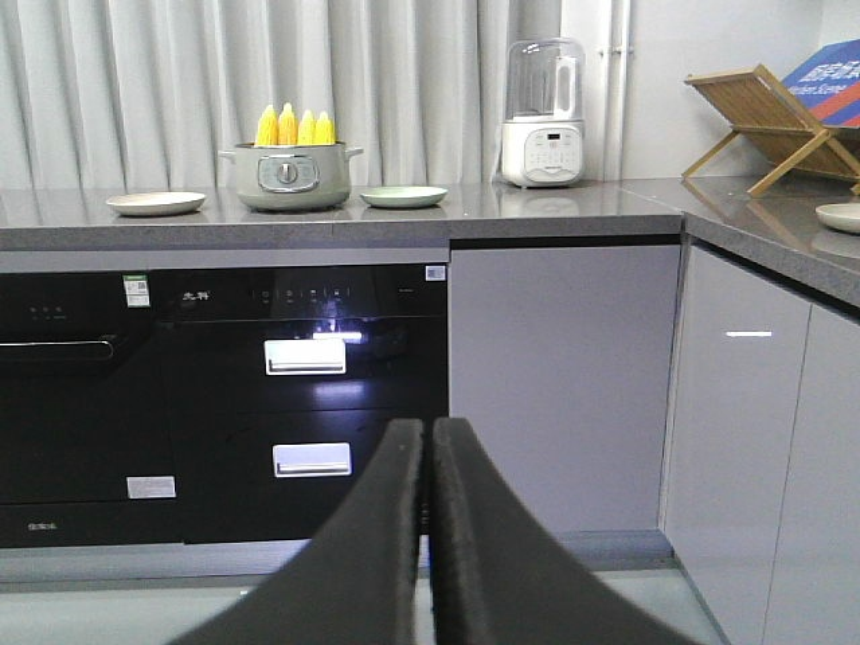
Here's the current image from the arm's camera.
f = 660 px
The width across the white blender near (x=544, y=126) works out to 0.2 meters.
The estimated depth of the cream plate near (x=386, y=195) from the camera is 1.5 meters.
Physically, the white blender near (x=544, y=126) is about 0.4 meters in length.
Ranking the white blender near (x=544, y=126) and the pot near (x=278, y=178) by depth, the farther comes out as the white blender.
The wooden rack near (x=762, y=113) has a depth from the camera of 1.6 meters.
